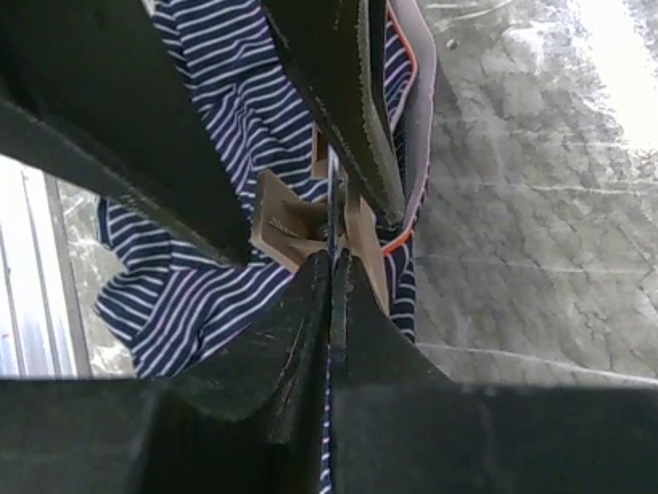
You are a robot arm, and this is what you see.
- Looking at this photo, what's the depth of point (x=7, y=92)? Answer in metres. Return JSON.
- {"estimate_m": 0.093}
- Under 0.19m from the camera, point (x=306, y=49)? Return JSON.
- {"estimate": true}
- Camera-to-point (x=351, y=284) range? Answer in metres. Return JSON.
- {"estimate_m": 0.124}
- Let me know whether point (x=5, y=329) is farther from the camera than 0.86m. Return JSON.
- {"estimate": false}
- How much distance separates the camera from point (x=36, y=126)? Answer in metres. Return JSON.
- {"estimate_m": 0.101}
- Compute the depth of point (x=189, y=127) in camera coordinates. Answer in metres. Return JSON.
- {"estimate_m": 0.143}
- How far is point (x=570, y=277) from me, looking through this camera? Answer in metres. Return JSON.
- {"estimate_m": 0.264}
- Roughly how far is point (x=189, y=127) from point (x=351, y=284) in the actual scene? Answer in metres. Return JSON.
- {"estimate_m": 0.053}
